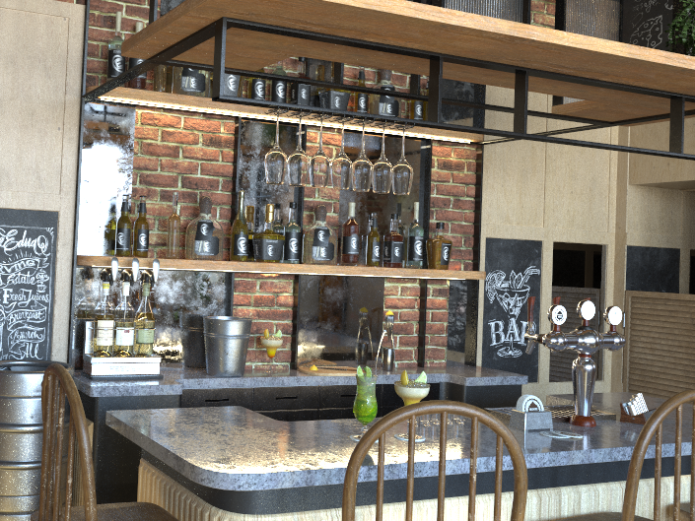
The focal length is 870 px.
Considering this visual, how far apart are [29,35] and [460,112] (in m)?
2.24

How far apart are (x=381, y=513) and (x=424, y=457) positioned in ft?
1.50

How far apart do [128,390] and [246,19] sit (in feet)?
5.27

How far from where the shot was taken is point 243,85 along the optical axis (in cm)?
381

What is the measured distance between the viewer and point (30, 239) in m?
3.42

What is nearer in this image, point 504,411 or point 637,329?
point 504,411

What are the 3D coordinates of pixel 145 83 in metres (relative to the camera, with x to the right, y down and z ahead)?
(-0.86, -0.75, 3.59)

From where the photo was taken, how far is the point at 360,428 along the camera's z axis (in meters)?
2.73

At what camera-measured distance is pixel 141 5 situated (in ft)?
12.0

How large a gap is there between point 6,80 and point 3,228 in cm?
61

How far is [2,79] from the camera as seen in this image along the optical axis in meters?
3.34

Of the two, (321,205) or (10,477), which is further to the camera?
(321,205)

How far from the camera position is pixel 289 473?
212cm

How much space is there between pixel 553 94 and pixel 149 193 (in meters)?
1.68

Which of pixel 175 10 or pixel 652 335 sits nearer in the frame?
pixel 175 10

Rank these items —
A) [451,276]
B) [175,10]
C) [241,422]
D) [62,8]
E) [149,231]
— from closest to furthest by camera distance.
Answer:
1. [175,10]
2. [241,422]
3. [62,8]
4. [149,231]
5. [451,276]

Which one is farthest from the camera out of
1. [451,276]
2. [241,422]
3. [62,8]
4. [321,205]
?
[451,276]

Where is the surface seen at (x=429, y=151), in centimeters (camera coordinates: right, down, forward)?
(40, -55, 446)

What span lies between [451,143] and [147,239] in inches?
69.9

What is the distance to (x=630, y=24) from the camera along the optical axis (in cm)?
518

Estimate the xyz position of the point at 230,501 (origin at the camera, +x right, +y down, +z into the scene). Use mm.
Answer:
(-301, 621, 2240)

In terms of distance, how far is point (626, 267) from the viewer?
5.15 meters

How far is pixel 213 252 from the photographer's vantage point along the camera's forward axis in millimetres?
3709
